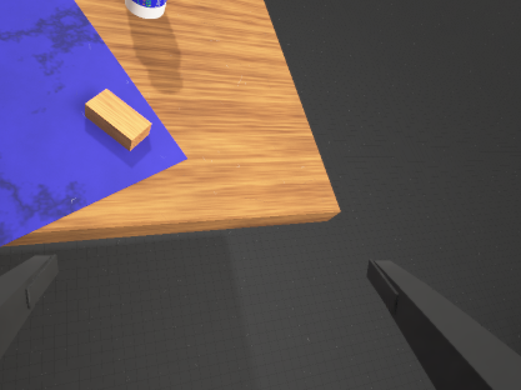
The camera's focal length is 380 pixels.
| the block seen at (118,119) left-right relation to gripper | left |
| forward gap from the fingertips along the gripper's axis to the block seen at (118,119) | 23.1cm |
| shift to point the jaws at the spot at pixel (178,9) | left by 4.6cm; up by 11.4cm |
| the spot at pixel (178,9) ahead of fingertips along the gripper's axis | 39.6cm |
